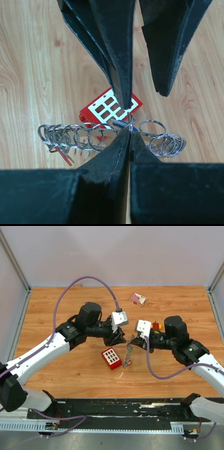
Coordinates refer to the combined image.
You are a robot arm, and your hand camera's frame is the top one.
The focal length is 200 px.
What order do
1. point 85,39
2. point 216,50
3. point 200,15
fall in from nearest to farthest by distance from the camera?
point 200,15 < point 85,39 < point 216,50

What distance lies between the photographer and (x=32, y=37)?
41.9 centimetres

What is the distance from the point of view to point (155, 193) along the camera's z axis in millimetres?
31

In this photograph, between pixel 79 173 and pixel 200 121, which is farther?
pixel 200 121

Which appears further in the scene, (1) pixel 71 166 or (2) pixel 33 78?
(2) pixel 33 78

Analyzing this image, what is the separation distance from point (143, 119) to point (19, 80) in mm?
240

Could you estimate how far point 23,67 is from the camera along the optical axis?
0.40m

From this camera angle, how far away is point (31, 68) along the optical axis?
1.307 ft

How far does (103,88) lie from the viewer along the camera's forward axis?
402 millimetres

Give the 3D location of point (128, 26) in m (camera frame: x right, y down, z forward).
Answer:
(0.008, -0.041, 0.095)

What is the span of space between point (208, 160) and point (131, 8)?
0.38 metres

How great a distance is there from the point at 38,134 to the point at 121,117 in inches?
5.31

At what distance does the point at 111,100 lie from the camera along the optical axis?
0.36 metres

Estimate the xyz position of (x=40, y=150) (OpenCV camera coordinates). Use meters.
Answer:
(-0.120, 0.066, 0.356)

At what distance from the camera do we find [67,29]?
433 mm

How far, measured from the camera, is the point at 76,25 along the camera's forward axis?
13.7 centimetres

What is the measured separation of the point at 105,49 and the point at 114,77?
19 mm
